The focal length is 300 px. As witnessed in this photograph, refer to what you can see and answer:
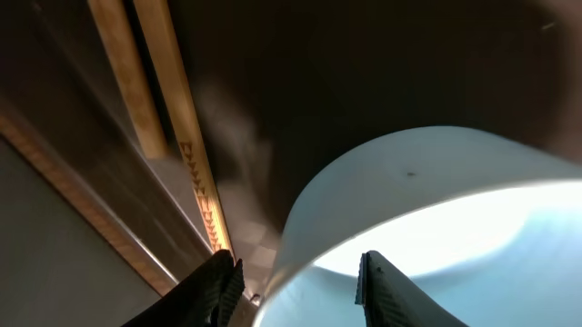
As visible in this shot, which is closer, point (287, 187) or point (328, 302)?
point (287, 187)

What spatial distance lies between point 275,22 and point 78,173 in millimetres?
87

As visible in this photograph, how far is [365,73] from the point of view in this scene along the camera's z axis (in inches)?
3.48

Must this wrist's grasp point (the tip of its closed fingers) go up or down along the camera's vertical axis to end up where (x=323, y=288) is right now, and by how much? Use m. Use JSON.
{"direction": "down", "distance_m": 0.023}

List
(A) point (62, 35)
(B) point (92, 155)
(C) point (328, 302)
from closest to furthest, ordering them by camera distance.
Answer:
(A) point (62, 35), (B) point (92, 155), (C) point (328, 302)

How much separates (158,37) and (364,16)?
5.5 cm

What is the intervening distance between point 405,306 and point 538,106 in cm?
8.5

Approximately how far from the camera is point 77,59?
0.082m

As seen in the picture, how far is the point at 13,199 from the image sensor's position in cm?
9.7

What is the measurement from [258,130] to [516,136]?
0.090m

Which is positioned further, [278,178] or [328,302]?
[328,302]

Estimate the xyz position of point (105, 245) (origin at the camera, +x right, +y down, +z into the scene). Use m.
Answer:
(-0.082, 0.036, 0.127)

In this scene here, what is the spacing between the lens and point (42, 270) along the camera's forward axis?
10.1 cm

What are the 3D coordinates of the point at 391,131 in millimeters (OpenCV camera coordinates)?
(33, -11, 100)

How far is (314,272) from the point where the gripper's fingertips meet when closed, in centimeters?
4.2

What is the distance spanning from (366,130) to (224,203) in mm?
59

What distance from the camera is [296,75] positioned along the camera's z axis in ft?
0.288

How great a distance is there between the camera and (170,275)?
0.458 ft

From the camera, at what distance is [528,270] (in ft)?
0.393

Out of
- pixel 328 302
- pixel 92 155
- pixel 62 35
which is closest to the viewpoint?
pixel 62 35

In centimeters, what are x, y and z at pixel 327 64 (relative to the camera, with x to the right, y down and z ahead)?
(1.0, -2.9, 8.6)

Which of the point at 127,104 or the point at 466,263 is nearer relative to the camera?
the point at 127,104

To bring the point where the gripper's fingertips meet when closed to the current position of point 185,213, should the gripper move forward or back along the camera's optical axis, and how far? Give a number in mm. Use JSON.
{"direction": "forward", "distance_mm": 20}

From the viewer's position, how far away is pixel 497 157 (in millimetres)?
71

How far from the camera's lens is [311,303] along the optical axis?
0.128 metres

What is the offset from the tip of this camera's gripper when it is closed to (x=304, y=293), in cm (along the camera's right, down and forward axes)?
(0.6, 2.2, 3.1)

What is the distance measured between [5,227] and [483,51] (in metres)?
0.157
